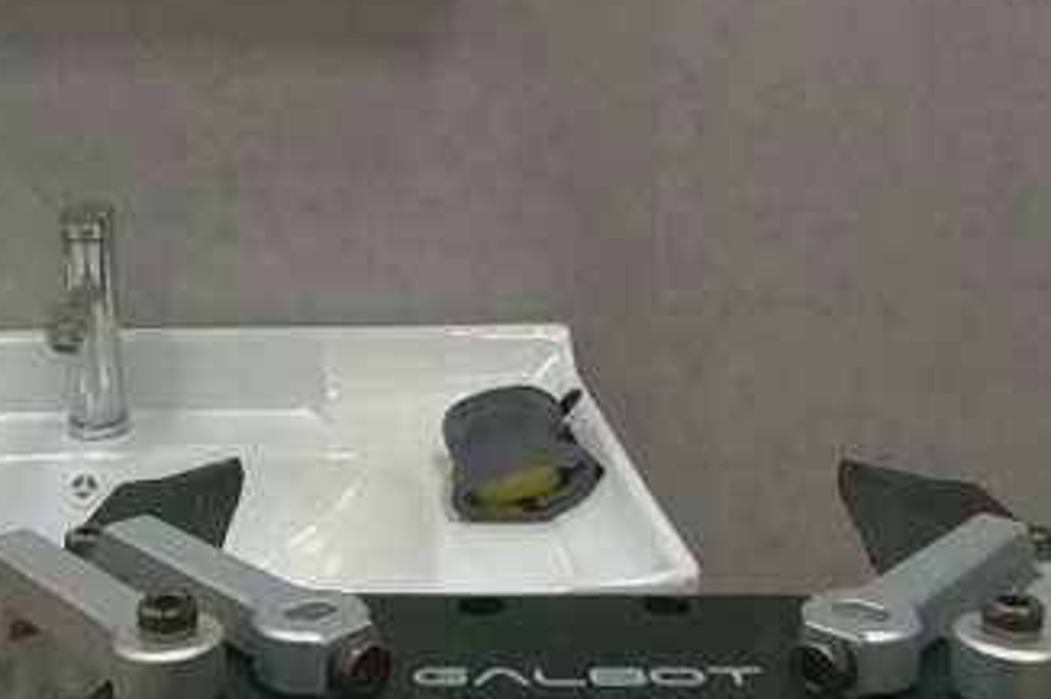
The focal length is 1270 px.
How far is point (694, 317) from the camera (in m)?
1.18
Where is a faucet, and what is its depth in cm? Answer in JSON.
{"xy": [85, 330], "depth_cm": 95.6}
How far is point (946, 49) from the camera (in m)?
1.16
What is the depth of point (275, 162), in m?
1.11
